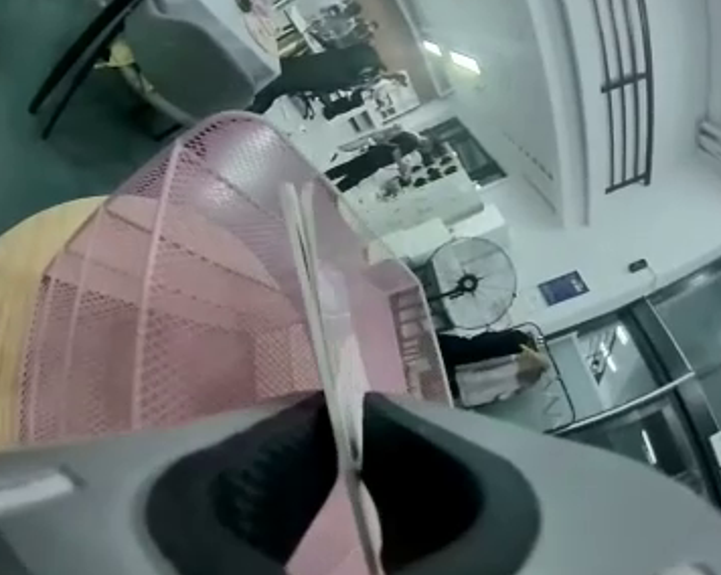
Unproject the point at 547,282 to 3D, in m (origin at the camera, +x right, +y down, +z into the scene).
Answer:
(1.969, -0.009, 2.946)

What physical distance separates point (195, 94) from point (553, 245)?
363.8 cm

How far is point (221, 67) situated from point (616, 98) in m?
3.56

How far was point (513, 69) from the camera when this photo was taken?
2616 mm

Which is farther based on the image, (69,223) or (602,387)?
(602,387)

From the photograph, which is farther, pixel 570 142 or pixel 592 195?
pixel 592 195

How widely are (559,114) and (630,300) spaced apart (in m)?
2.00

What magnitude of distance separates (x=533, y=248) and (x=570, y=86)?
5.889 feet

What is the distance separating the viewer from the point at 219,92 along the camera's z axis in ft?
2.21

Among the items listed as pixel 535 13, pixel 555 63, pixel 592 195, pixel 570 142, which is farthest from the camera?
pixel 592 195

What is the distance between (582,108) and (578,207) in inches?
46.47

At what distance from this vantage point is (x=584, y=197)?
2845 mm

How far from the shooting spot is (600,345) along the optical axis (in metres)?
2.65

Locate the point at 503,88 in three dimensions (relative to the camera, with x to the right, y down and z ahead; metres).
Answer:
(1.861, -2.488, 3.177)

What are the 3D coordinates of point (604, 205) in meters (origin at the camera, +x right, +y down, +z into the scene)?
(2.970, -0.898, 3.040)

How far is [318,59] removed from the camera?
1224 millimetres

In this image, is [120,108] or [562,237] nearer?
[120,108]

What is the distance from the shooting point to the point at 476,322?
99.66 inches

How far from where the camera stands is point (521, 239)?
340.3 centimetres

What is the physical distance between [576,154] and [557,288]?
137.0 cm

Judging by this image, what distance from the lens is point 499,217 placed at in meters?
3.39

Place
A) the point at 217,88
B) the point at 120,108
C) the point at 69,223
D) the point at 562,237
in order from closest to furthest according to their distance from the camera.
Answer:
the point at 69,223
the point at 217,88
the point at 120,108
the point at 562,237

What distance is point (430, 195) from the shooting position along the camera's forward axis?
4050 millimetres
